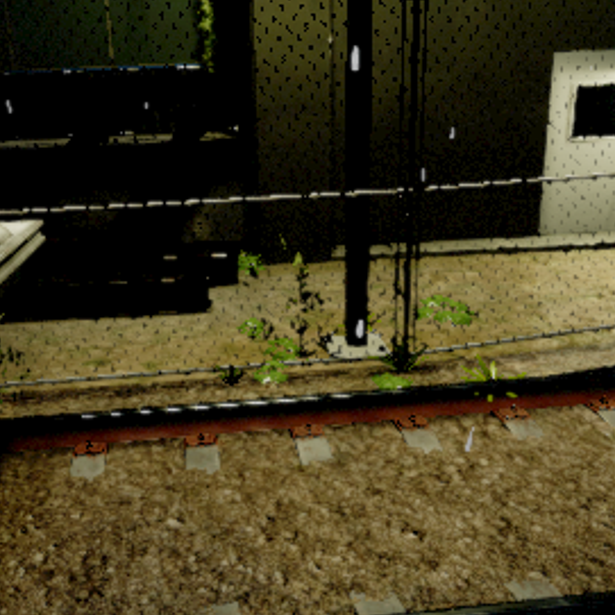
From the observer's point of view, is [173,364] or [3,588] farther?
[173,364]

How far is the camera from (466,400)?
5.09 metres

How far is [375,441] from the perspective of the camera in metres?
4.75

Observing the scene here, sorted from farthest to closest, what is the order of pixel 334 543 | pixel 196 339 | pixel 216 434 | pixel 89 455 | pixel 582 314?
pixel 582 314
pixel 196 339
pixel 216 434
pixel 89 455
pixel 334 543

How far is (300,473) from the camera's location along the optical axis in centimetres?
439

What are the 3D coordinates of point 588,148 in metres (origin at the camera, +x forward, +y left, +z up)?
(10.40, -3.83, 2.18)

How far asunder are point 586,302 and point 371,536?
512 cm

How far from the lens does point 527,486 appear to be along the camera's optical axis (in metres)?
4.27

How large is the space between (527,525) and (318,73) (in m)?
6.61

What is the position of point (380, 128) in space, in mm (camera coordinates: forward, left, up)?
(9852, -938, 2396)

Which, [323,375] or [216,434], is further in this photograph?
[323,375]

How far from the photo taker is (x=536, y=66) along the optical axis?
9.88 meters

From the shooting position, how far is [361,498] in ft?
13.5

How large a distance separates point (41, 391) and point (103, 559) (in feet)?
8.21

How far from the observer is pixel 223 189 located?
9.82 m

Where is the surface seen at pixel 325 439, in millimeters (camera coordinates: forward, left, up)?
(4693, -100, -848)

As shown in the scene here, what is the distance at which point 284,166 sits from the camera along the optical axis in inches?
368

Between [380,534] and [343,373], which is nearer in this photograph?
[380,534]

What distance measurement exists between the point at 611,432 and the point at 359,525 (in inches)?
77.6

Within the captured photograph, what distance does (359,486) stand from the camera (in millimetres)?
4241

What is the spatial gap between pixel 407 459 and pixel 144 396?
2134 mm

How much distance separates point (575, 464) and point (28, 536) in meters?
3.17

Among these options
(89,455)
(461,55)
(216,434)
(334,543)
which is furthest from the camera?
(461,55)
